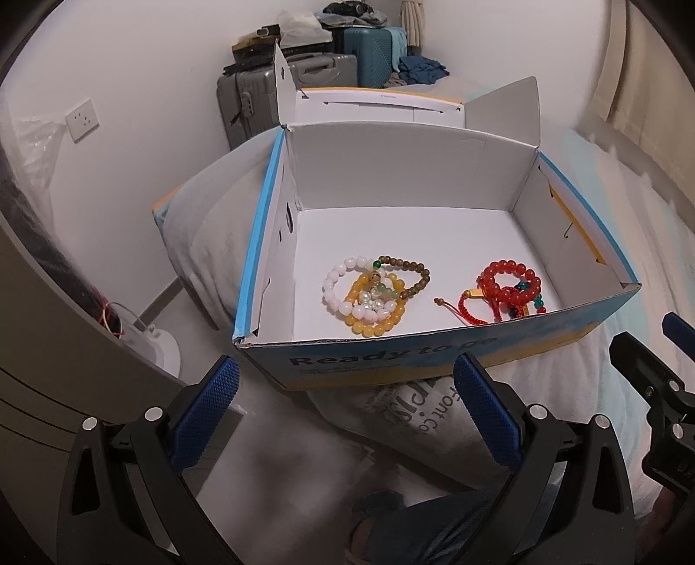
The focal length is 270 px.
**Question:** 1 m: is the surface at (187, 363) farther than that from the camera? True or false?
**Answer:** False

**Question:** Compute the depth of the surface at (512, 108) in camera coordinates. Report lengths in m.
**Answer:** Its depth is about 0.296 m.

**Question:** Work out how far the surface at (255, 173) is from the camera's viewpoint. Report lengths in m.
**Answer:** Its depth is about 0.379 m.

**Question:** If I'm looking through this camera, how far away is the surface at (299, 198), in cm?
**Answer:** I'd estimate 32.4 cm.

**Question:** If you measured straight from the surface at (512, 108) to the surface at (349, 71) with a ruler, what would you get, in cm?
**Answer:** Somewhere around 69.3 cm.

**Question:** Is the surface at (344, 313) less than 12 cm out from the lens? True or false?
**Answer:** False

